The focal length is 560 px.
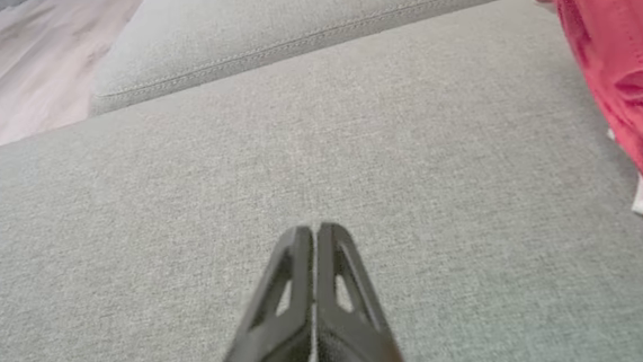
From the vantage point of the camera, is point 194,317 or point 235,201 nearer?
point 194,317

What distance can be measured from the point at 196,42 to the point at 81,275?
1.363ft

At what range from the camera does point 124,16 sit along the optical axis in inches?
93.97

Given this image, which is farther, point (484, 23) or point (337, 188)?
point (484, 23)

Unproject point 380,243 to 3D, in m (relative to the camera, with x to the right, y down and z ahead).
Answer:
(0.022, 0.024, 0.211)

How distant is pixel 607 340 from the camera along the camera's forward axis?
0.528 ft

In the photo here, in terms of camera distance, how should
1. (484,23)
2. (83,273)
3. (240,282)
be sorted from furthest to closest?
(484,23), (83,273), (240,282)

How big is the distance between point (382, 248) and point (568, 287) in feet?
0.213

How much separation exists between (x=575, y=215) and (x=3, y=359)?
0.744 feet

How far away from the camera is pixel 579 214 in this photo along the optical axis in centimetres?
19.9

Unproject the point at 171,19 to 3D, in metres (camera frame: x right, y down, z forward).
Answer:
(-0.181, -0.195, 0.673)

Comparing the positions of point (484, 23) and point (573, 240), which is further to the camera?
point (484, 23)

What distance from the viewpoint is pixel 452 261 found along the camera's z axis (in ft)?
0.642

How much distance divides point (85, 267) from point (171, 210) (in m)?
0.047

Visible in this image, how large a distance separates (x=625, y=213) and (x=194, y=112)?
263 mm

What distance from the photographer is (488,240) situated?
0.200 m

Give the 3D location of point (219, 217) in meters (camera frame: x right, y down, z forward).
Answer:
(-0.047, 0.017, 0.251)

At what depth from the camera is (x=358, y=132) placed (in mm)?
280

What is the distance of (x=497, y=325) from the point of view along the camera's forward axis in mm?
172

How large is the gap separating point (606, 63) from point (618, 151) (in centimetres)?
3.6

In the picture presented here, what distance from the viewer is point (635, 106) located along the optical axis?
195 millimetres

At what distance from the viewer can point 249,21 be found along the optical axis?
610 mm

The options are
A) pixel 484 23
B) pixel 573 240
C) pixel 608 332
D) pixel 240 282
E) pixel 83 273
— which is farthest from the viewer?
pixel 484 23
